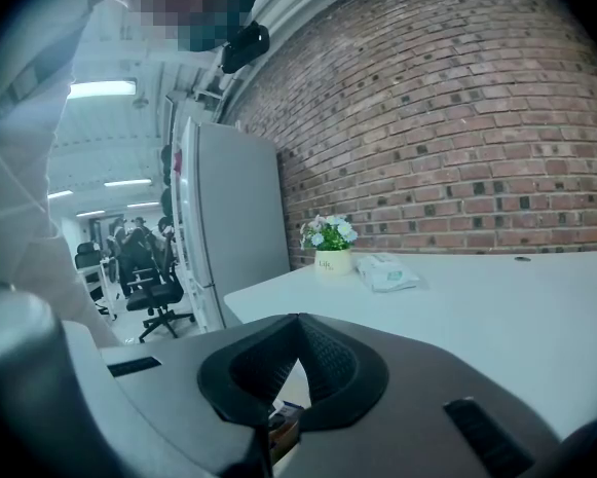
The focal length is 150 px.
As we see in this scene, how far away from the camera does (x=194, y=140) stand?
1.907ft

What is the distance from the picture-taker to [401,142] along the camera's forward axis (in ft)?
1.57

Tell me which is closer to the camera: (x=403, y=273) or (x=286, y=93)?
(x=403, y=273)

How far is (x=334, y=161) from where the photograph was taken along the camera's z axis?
2.330 feet

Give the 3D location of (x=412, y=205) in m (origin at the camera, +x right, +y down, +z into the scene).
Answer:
(0.437, -0.130, 0.504)

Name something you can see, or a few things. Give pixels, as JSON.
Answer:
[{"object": "red brick wall", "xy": [470, 126]}]

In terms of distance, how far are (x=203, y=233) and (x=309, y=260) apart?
59.9cm

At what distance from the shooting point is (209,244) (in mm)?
658

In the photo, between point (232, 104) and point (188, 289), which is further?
point (232, 104)

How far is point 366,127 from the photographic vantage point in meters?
0.56

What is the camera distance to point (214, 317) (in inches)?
26.72

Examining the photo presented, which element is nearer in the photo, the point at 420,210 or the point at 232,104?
the point at 420,210

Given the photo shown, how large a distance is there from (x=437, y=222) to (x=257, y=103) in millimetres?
1554

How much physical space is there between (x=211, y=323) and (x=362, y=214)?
983 mm

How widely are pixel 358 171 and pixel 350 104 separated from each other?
0.34 metres

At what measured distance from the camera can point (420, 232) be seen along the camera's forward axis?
498mm

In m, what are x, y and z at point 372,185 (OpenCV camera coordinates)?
(0.316, -0.230, 0.603)

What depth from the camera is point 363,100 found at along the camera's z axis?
1.743ft
